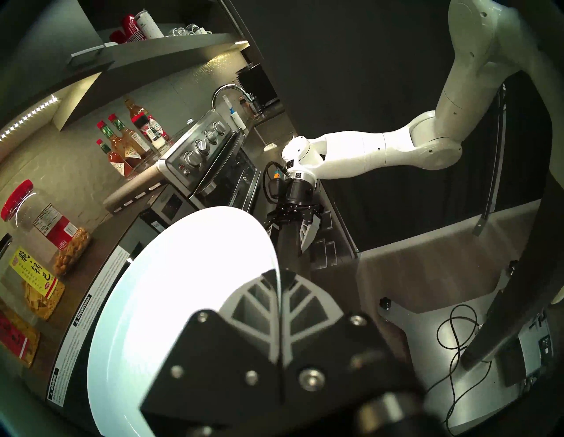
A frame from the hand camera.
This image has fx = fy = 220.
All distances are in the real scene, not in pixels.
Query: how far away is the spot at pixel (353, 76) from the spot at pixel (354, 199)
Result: roughly 594 millimeters
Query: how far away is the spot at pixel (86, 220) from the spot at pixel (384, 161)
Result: roughly 870 millimeters
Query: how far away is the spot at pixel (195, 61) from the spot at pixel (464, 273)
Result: roughly 2105 millimeters
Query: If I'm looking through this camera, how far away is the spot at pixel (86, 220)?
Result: roughly 585 millimeters
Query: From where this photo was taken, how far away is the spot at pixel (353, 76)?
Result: roughly 662 millimeters
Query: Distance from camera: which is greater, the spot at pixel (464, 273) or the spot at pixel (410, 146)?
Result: the spot at pixel (464, 273)
